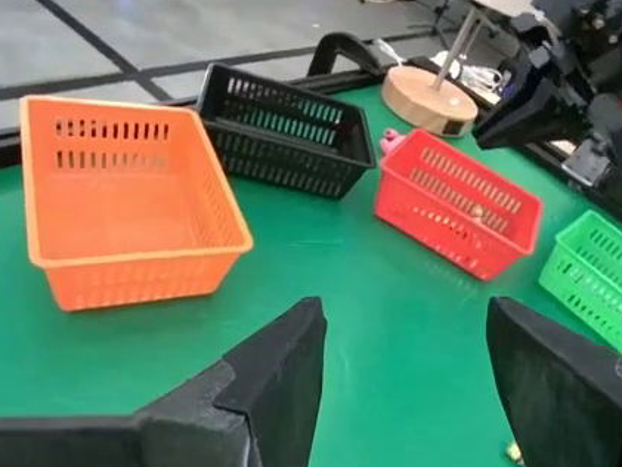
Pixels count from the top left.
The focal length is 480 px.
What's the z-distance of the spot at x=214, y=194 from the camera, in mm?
The camera is separated from the spot at x=214, y=194 by 336 mm.
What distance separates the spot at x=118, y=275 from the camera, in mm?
The spot at x=118, y=275 sits 272 mm from the camera.
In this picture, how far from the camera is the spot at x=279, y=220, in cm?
From the viewpoint of this photo, the spot at x=279, y=220 is 40.6 cm away.
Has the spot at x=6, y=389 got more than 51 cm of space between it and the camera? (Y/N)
N
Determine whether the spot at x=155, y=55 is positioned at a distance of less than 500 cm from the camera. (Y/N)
Y
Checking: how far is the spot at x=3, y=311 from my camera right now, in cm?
In camera coordinates, the spot at x=3, y=311 has a depth of 28.0 cm.
